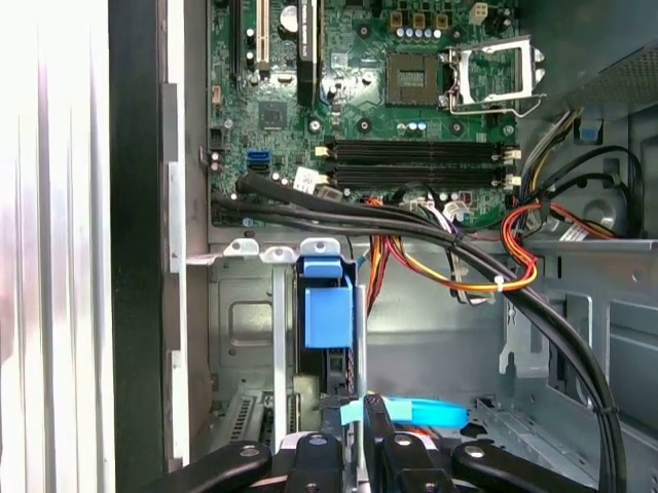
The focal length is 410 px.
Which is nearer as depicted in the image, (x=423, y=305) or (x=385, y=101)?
(x=385, y=101)

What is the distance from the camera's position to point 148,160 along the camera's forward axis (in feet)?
0.514

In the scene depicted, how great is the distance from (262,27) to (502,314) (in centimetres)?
30.3

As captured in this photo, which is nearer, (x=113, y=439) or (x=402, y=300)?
(x=113, y=439)

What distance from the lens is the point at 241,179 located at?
28.5 cm

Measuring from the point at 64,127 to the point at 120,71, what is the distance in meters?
0.212

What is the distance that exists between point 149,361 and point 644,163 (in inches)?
15.40

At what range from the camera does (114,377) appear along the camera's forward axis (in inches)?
6.17

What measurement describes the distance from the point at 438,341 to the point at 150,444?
250 millimetres

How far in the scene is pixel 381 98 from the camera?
0.322m

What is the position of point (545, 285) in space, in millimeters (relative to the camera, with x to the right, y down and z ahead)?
(159, 25, 297)

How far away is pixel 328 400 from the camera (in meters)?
0.177

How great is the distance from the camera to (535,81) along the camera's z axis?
0.305m

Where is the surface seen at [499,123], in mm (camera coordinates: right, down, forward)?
(138, -103, 329)

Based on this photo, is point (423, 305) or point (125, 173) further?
point (423, 305)

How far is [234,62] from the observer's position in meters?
0.307

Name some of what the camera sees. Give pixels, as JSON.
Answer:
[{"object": "light-blue flat cable", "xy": [415, 413]}]

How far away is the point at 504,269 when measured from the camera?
25.3 cm
